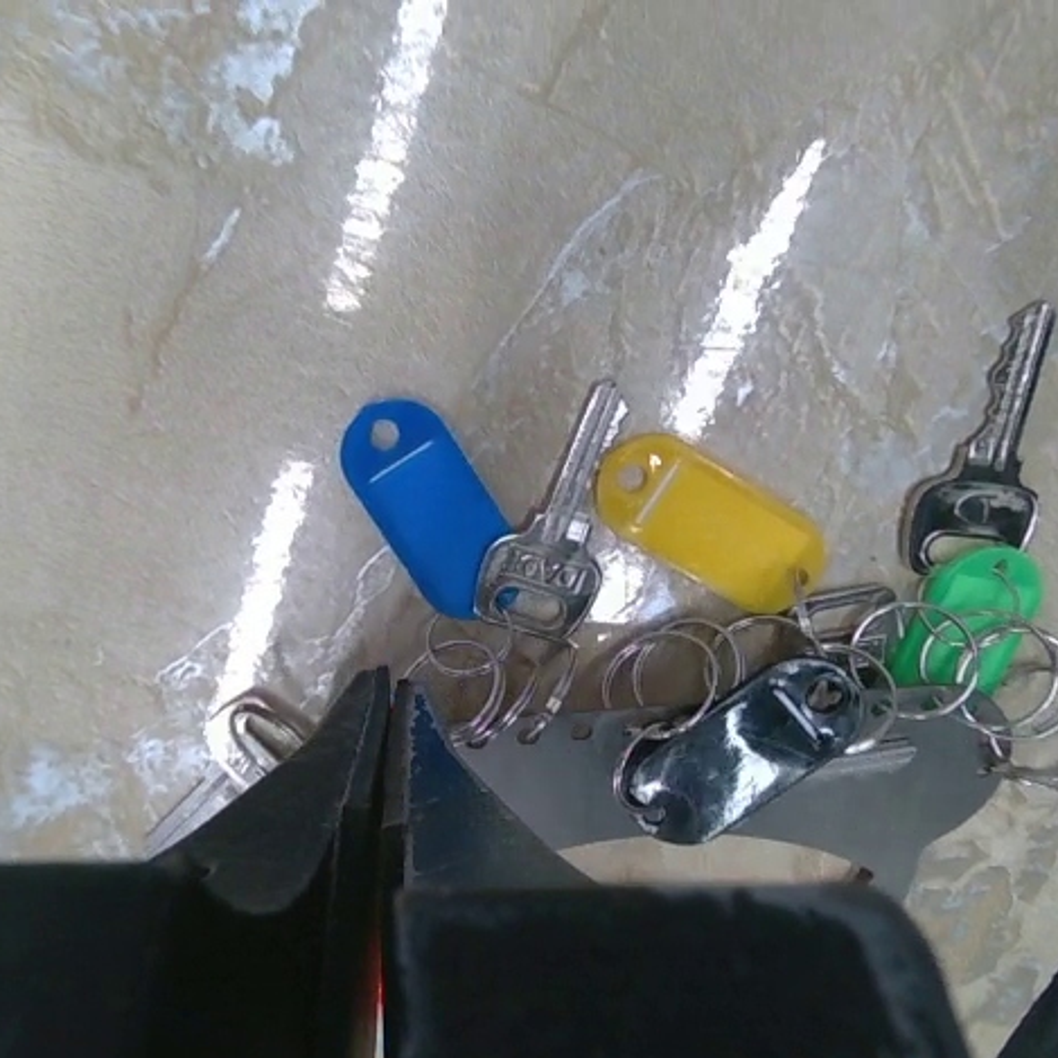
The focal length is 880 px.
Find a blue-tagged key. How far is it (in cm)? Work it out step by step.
Pixel: (404, 463)
Endpoints: (366, 406), (477, 576)
Span in the image = sqrt((477 - 366)^2 + (576 - 406)^2) = 203 px
True span ≈ 4.0 cm
Distance from the camera = focal length * true span / span in the image = 880 * 4.0 / 203 = 17.3 cm
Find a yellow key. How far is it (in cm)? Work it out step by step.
Pixel: (675, 501)
Endpoints: (602, 458), (811, 583)
Span in the image = sqrt((811 - 602)^2 + (583 - 458)^2) = 244 px
True span ≈ 4.9 cm
Distance from the camera = focal length * true span / span in the image = 880 * 4.9 / 244 = 17.7 cm
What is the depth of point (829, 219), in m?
0.15
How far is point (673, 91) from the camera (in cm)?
15.0
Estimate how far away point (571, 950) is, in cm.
3.2
